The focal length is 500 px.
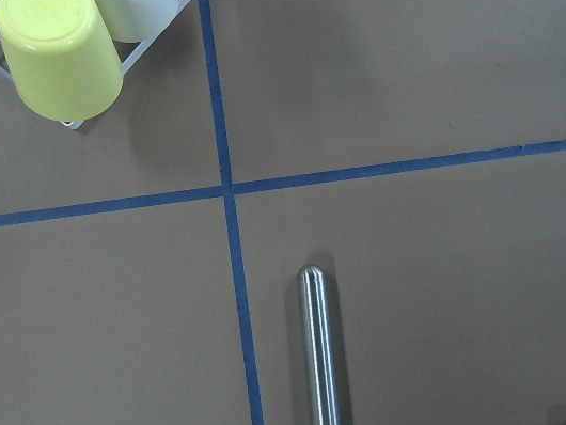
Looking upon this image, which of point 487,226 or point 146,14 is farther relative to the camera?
point 487,226

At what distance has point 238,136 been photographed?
44.0cm

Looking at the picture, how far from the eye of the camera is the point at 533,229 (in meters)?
0.440

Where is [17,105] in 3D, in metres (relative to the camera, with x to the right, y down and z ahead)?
(-0.236, -0.096, 0.437)

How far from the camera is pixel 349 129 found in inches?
17.41

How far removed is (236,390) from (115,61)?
0.280 meters

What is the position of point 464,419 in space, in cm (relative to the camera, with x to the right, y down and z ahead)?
(15.4, 17.6, 42.8)

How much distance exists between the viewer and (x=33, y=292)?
0.427 meters

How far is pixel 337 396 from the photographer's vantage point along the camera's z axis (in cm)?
41.6

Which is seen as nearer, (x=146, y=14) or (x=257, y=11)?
(x=146, y=14)

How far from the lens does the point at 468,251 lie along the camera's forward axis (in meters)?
0.437

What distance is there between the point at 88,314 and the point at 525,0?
0.483 meters

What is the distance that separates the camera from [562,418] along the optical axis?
0.430 m

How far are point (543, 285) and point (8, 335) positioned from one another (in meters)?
0.464

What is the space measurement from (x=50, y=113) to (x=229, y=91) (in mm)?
156

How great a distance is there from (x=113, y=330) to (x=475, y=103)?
376 mm

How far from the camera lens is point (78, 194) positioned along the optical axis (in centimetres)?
43.3

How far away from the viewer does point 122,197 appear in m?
0.434

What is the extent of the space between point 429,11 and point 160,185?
0.290 m

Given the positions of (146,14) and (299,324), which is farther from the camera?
(299,324)

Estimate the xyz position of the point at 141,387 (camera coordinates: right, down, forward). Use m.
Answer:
(-0.120, 0.148, 0.424)
